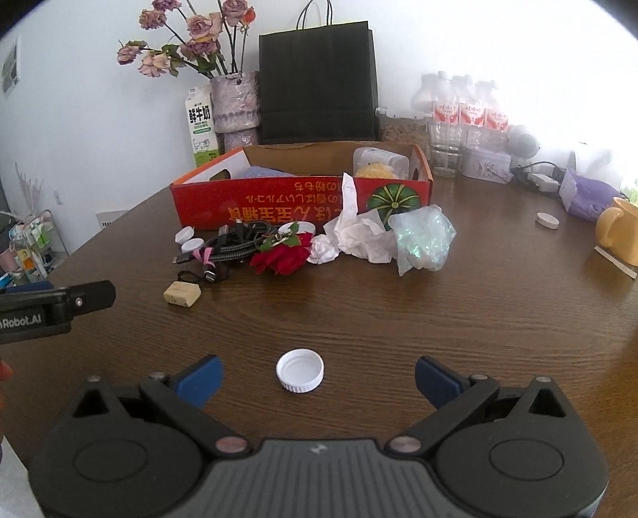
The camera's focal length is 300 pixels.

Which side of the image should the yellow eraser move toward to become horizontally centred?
Right.
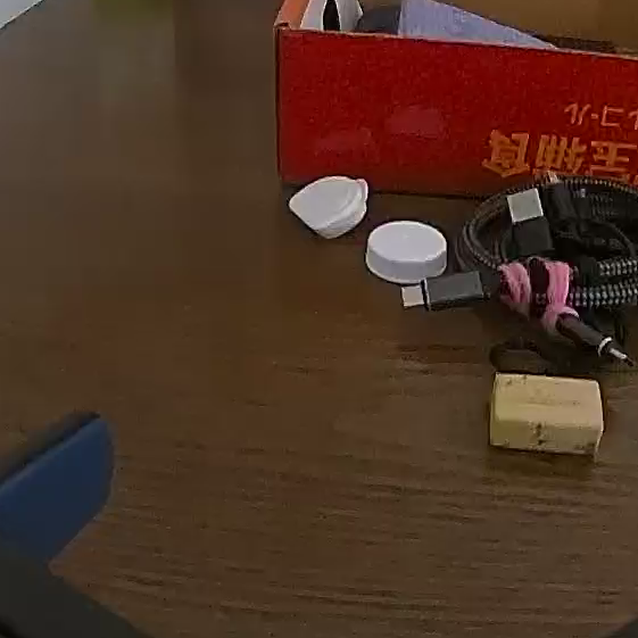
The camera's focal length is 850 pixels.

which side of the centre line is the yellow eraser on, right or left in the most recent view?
Right.
